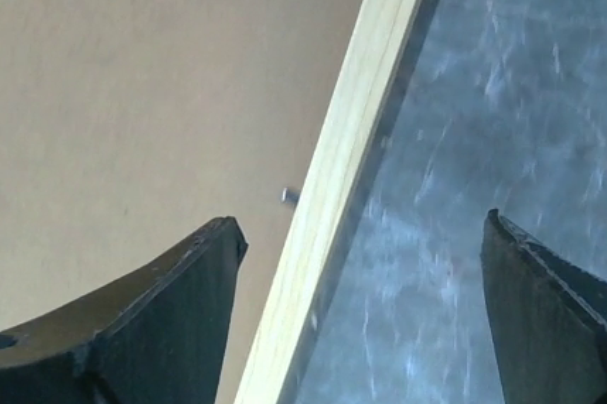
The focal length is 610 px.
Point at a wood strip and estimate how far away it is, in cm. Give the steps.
Location: (370, 69)
Opposite edges: (316, 148), (362, 164)
Size in the image = √((362 − 316)² + (164 − 148)²) = 49 px
Real size ≈ 1.6 cm
Depth = focal length × real size ÷ size in the image = 610 × 1.6 ÷ 49 = 19.9 cm
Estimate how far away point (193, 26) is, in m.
0.21
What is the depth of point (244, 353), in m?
0.23
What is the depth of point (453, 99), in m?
0.20
